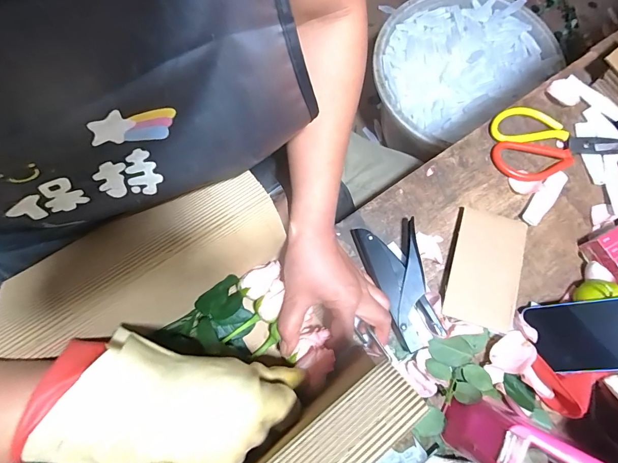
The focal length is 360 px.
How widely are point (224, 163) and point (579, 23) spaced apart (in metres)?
1.966

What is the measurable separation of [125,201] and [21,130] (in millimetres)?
90

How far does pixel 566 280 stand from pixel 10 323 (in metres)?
0.556

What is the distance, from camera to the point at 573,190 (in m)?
0.459

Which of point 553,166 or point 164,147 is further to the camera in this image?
point 553,166

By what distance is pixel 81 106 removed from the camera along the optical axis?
18.6cm

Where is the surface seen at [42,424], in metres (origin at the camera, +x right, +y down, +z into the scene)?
(-0.158, 0.115, 0.228)

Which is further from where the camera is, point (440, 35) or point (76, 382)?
point (440, 35)

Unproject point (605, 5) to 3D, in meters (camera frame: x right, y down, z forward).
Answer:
(1.360, -1.040, 1.538)

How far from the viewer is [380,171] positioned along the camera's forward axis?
542 millimetres

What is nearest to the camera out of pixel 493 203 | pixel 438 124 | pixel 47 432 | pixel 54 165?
pixel 54 165

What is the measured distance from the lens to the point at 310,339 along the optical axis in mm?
369

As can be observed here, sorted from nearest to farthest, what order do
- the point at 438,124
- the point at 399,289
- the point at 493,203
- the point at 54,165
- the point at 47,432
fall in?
the point at 54,165
the point at 47,432
the point at 399,289
the point at 493,203
the point at 438,124

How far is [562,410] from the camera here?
377 millimetres

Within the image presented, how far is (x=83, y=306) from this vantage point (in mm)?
266

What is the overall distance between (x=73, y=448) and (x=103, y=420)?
23mm

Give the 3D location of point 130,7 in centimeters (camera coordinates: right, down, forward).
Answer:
(-8.2, -10.4, 17.4)

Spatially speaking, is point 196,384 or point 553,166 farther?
point 553,166

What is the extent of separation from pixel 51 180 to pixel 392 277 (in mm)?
323

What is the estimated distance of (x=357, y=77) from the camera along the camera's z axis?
350 mm

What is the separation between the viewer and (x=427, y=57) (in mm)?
1029

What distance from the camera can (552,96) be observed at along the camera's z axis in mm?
489

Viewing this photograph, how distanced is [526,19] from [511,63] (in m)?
0.165
